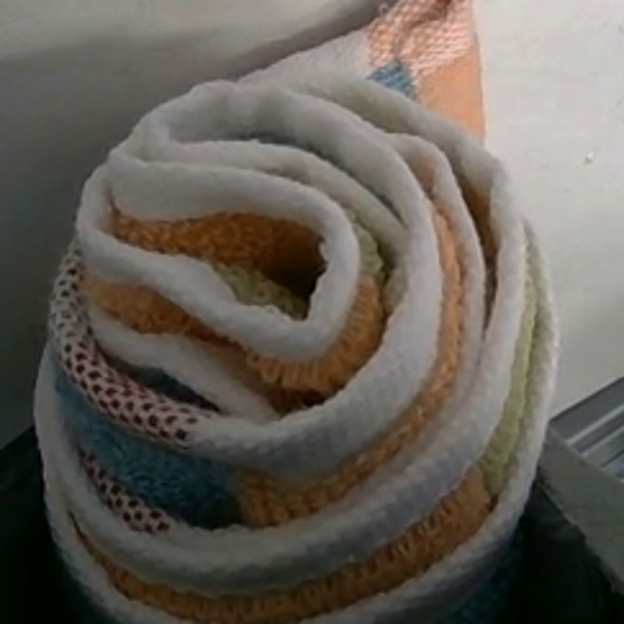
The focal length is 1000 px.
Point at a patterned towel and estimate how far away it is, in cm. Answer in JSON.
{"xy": [301, 360], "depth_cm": 8.6}
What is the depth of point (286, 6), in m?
0.129
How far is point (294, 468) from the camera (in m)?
0.084
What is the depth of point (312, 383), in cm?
8.5
